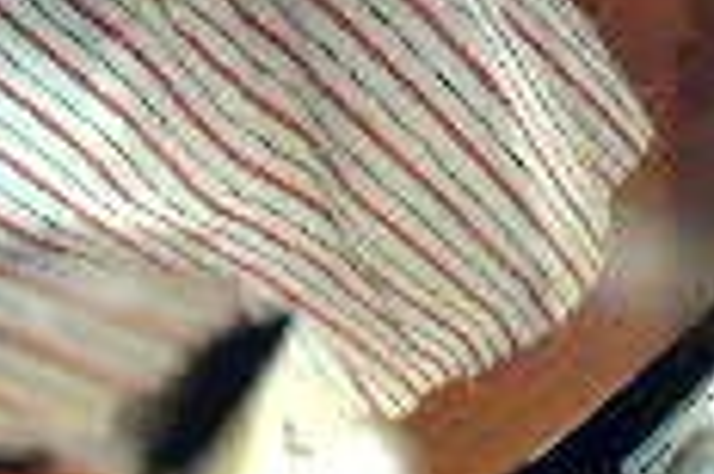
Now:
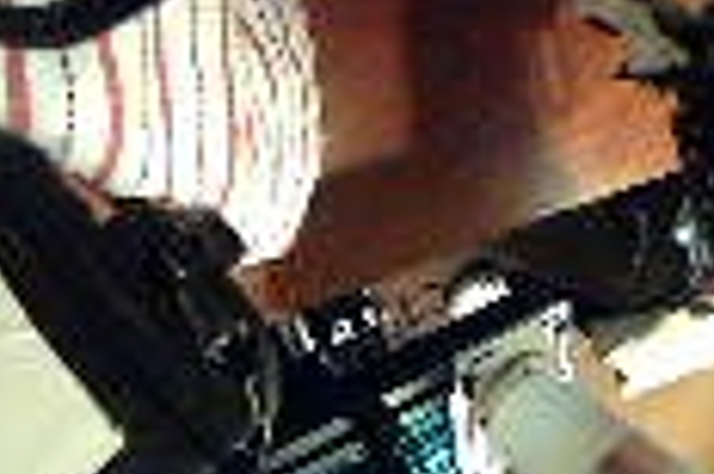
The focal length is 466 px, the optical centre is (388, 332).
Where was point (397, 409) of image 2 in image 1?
out of view
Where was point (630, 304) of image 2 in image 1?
out of view
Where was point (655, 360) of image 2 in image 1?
out of view
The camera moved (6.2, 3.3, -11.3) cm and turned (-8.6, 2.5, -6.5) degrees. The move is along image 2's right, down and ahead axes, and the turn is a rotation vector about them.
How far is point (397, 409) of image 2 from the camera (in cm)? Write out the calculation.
Match in image 1: out of view, so can't triangulate
Depth ≈ 37.0 cm
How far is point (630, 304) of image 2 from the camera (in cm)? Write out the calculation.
Match in image 1: out of view, so can't triangulate
Depth ≈ 75.0 cm
